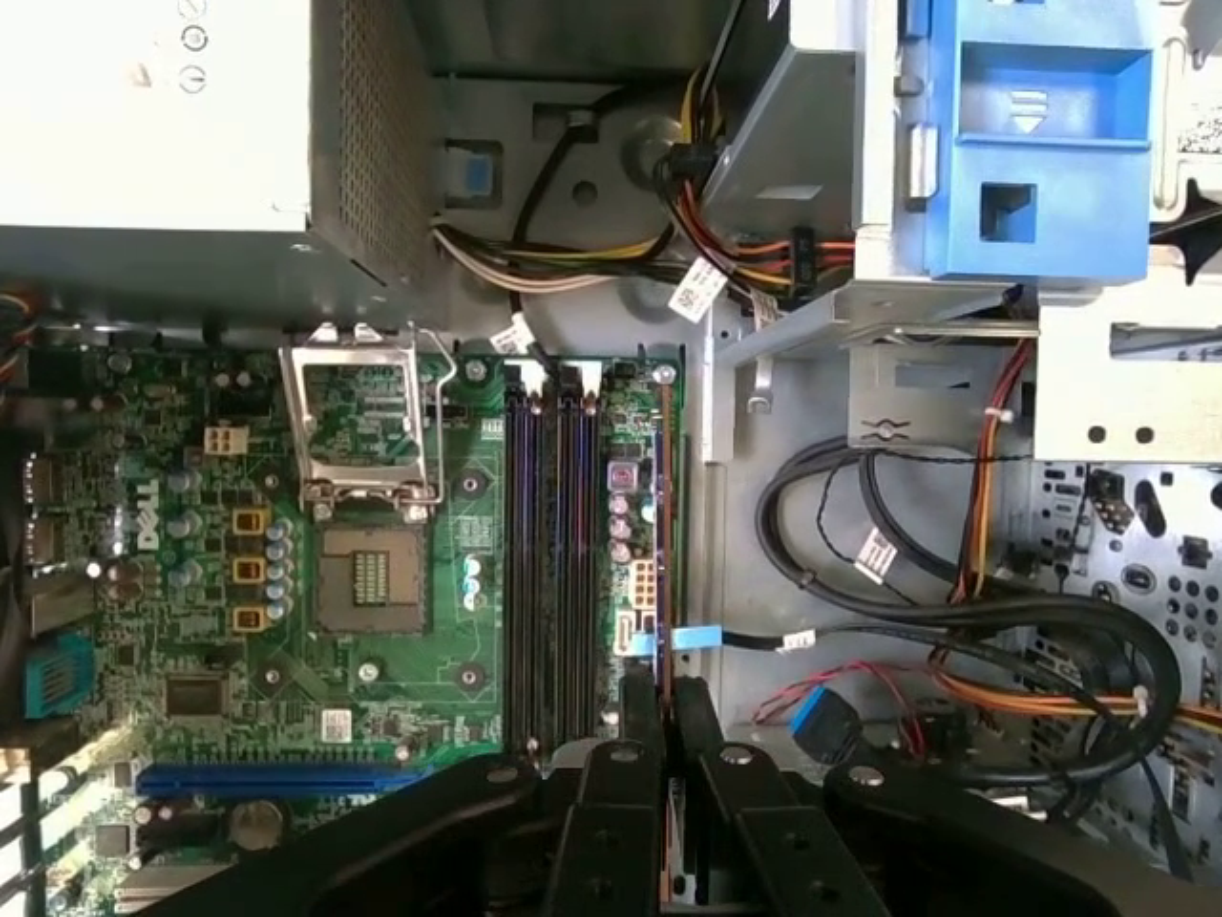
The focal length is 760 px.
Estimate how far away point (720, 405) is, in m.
0.296
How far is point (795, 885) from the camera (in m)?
0.080
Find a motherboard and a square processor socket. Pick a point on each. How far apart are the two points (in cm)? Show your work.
Motherboard: at (329, 574), depth ≈ 28.5 cm
Square processor socket: at (371, 568), depth ≈ 28.8 cm
Offset in the image plane ≈ 1.5 cm
Depth offset = 28.8 - 28.5 = 0.3 cm
Straight-line distance = √(offset in the image plane² + depth offset²) = √(1.5² + 0.3²) = 1.5 cm
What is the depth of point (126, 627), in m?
0.285
